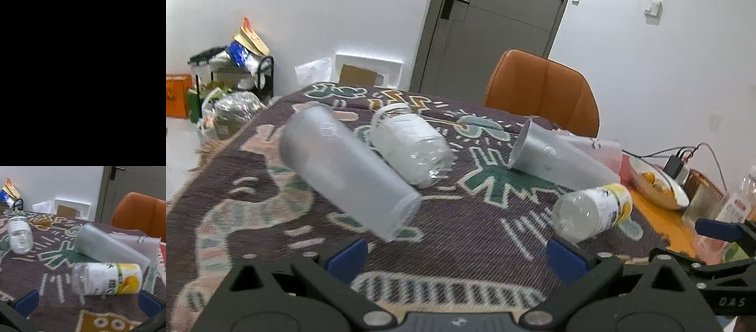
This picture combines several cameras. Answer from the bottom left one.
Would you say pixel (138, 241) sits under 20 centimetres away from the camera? No.
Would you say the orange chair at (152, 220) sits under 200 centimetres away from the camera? Yes.
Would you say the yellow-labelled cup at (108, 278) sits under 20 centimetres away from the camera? No.
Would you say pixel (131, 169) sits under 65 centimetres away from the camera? No.
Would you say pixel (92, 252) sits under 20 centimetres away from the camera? No.
